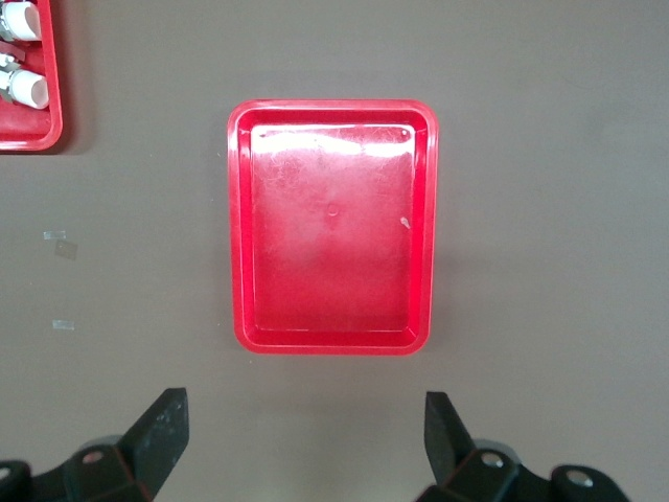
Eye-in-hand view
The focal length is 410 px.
breadth of the plain red tray located at x=332, y=178:
26 cm.
